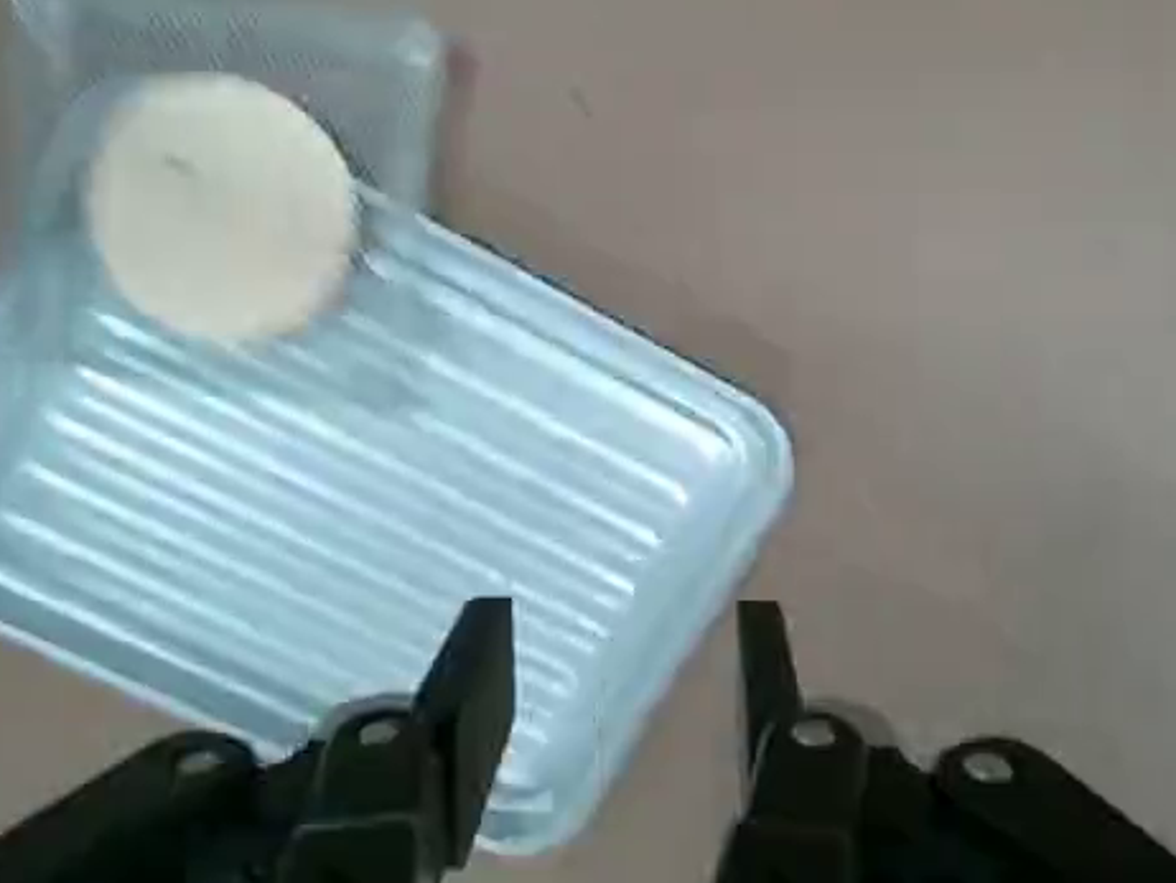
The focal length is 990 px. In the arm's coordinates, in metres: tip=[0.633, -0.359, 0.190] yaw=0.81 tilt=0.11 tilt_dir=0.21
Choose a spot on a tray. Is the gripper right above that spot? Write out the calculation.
Tray: pixel (235, 538)
Spot straight below the gripper: (616, 374)
Offset right in the picture ≈ -0.134 m
Offset up in the picture ≈ -0.058 m
Picture right, in the arm's axes = (cos(yaw), sin(yaw)) = (cos(0.81), sin(0.81)) = (0.689, 0.724)
Picture up, in the arm's axes = (-sin(yaw), cos(yaw)) = (-0.724, 0.689)
Move = offset right × picture right + offset up × picture up = -0.134 × (0.689, 0.724) + (-0.058) × (-0.724, 0.689) = (-0.050, -0.137) m
Goal = tip + move = (0.633, -0.359) + (-0.050, -0.137) = (0.583, -0.496) m
Length of the move = √((-0.050)² + (-0.137)²) = 0.146 m
Lined up (within 0.02 m)? 0.146 ≥ 0.02, so no
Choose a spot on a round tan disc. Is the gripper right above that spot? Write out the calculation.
Round tan disc: pixel (220, 189)
Spot straight below the gripper: (616, 374)
Offset right in the picture ≈ -0.125 m
Offset up in the picture ≈ 0.065 m
Picture right, in the arm's axes = (cos(yaw), sin(yaw)) = (cos(0.81), sin(0.81)) = (0.689, 0.724)
Picture up, in the arm's axes = (-sin(yaw), cos(yaw)) = (-0.724, 0.689)
Move = offset right × picture right + offset up × picture up = -0.125 × (0.689, 0.724) + 0.065 × (-0.724, 0.689) = (-0.133, -0.046) m
Goal = tip + move = (0.633, -0.359) + (-0.133, -0.046) = (0.500, -0.405) m
Length of the move = √((-0.133)² + (-0.046)²) = 0.141 m
Lined up (within 0.02 m)? 0.141 ≥ 0.02, so no
